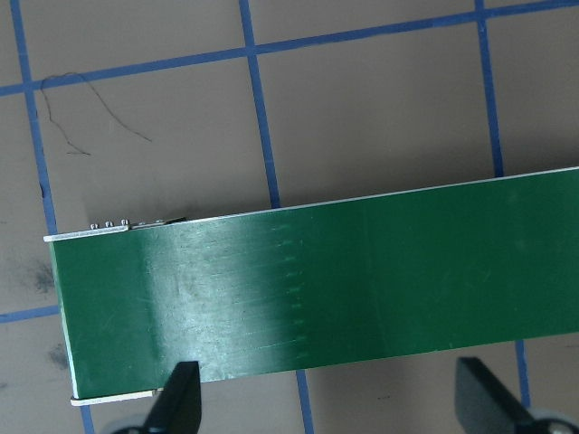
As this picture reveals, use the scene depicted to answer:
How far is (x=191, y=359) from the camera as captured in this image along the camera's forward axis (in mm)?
391

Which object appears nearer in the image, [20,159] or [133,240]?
[133,240]

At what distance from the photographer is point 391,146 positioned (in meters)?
0.450

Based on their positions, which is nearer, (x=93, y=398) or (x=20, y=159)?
(x=93, y=398)

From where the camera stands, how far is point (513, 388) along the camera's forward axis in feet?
1.514

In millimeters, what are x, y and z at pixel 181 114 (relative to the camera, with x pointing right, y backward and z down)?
(-121, -448, -107)

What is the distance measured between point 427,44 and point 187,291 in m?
0.353

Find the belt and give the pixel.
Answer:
(317, 299)

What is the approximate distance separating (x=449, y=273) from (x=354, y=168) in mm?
145

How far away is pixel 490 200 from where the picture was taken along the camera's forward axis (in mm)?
386

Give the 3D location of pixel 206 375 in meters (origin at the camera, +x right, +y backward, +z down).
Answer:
(-0.082, -0.391, 0.151)

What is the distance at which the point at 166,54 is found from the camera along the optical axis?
0.444 meters

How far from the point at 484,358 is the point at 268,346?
24.6cm

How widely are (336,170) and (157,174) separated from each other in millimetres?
193

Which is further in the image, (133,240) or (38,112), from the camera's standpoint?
(38,112)

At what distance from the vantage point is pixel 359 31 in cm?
44.4

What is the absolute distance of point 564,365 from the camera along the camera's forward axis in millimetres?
460

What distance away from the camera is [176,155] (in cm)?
45.0
